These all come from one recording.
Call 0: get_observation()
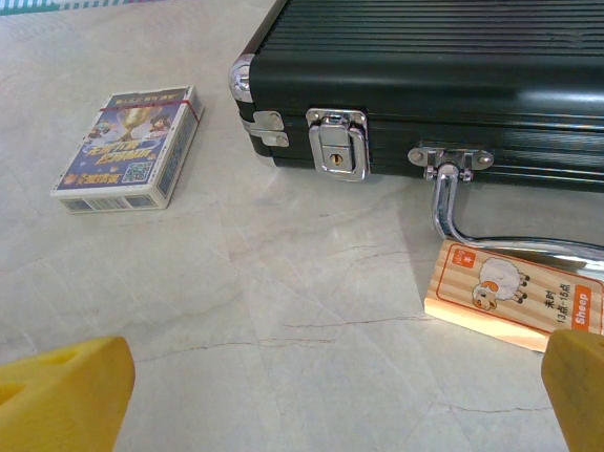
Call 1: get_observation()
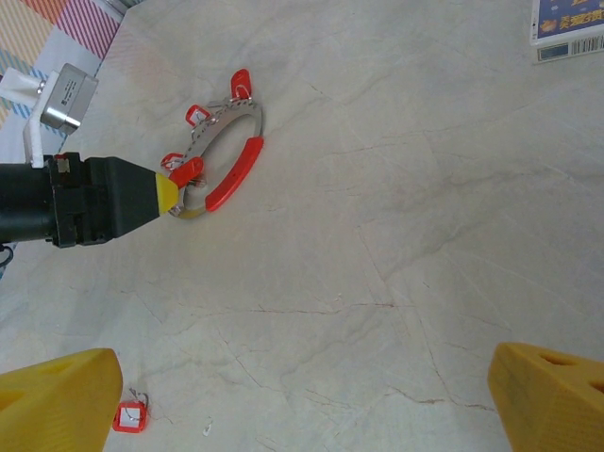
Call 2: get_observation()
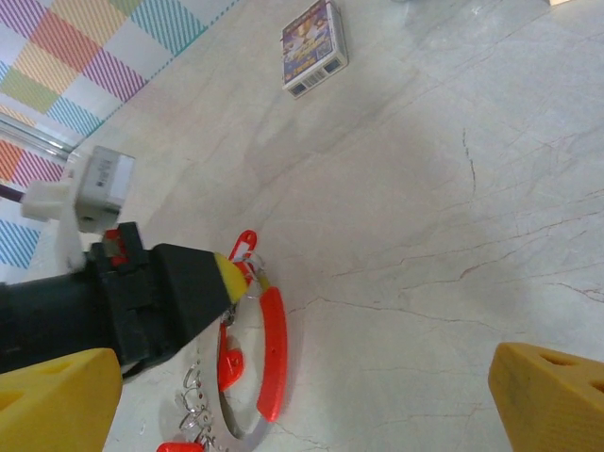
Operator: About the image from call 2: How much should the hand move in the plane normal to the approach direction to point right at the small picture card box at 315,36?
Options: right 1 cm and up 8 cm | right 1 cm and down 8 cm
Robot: right 1 cm and up 8 cm
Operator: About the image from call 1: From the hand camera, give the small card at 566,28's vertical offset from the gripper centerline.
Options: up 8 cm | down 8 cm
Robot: up 8 cm
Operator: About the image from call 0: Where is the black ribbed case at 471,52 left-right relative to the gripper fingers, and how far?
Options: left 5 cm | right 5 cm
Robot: right 5 cm
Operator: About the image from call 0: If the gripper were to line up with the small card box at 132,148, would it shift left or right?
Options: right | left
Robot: left
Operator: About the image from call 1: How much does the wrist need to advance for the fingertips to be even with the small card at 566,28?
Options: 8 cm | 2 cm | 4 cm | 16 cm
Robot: 16 cm
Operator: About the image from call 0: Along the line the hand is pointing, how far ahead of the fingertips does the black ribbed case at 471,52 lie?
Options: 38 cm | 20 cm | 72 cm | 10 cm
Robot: 10 cm
